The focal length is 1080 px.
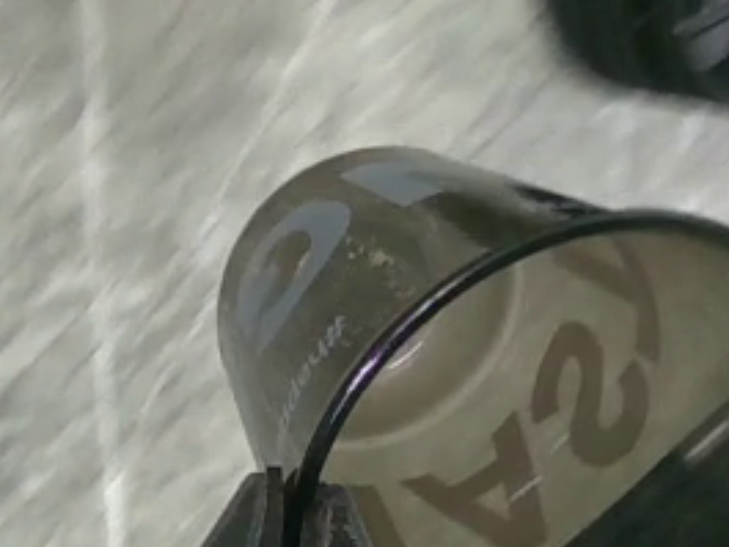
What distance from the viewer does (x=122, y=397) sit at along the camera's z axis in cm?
32.7

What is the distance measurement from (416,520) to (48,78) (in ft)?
0.562

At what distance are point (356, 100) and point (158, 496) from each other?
14.4 cm

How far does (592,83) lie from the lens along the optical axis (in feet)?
1.410

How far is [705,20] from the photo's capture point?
0.383m

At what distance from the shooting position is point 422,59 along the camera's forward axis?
37.4 cm

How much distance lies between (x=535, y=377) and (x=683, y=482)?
33mm

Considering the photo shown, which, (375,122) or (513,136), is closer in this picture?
(375,122)

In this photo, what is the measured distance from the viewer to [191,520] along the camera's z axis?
350 mm

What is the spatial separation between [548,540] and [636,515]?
16mm

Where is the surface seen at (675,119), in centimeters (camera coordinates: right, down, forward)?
(13.2, -6.4, 46.6)

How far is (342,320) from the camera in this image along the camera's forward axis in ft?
0.493

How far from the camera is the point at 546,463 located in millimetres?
195

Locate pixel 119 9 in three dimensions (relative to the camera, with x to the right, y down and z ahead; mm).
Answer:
(-68, -73, 305)

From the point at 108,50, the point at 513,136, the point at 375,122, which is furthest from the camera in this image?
the point at 513,136

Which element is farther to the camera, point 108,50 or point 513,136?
point 513,136

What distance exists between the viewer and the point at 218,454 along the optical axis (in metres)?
0.352

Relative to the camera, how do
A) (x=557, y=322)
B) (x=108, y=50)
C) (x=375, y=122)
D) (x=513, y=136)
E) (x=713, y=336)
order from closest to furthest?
(x=713, y=336) < (x=557, y=322) < (x=108, y=50) < (x=375, y=122) < (x=513, y=136)

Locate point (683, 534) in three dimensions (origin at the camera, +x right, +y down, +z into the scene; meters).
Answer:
(0.054, 0.044, 0.179)

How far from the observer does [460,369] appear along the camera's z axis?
20.4 cm

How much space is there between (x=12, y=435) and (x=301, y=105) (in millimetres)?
135

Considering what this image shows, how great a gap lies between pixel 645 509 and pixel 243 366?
7.3cm

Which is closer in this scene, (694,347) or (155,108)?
(694,347)
